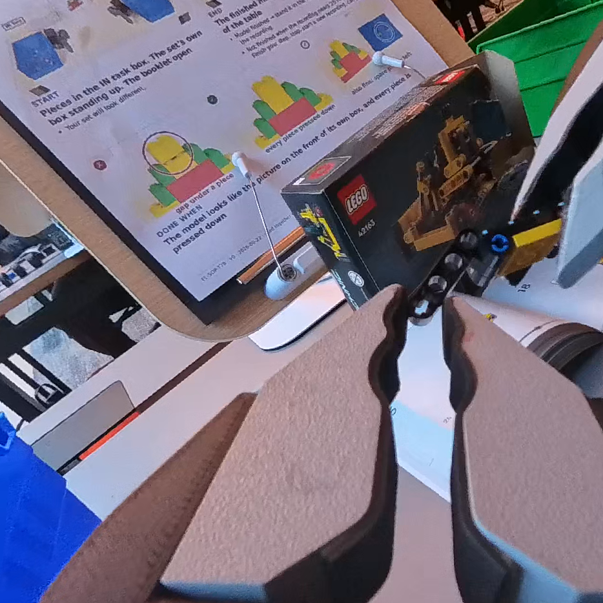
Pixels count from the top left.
Give an estimate of the distance between the surface at column 405, row 588 and the surface at column 594, row 88. Use meters. Reply in plain English.
Straight line: 0.198 m.
Give an estimate of the distance between the surface at column 578, row 432 and the surface at column 314, row 544. Use meters. Reply in plain English.
Straight line: 0.046 m.
Give an estimate of the distance between the surface at column 301, row 567 and the surface at column 55, row 231. Use meters. Reply in plain English.
Straight line: 1.829 m.
does the camera sit more than 4 m from the surface at column 55, row 231
(Y/N)
N
The surface at column 578, row 432 — depth in meters? Reply in plain English.
0.077 m from the camera.
In this picture, how far from the camera is the surface at column 314, row 544 in meters? Reply in plain English.
Roughly 0.068 m from the viewpoint.
Estimate depth: the surface at column 594, row 88. Use meters. Reply in plain English.
Maybe 0.153 m.
how much behind the surface at column 301, row 567 is the surface at column 434, row 582
Use meters. Reply in plain English.
0.129 m farther.
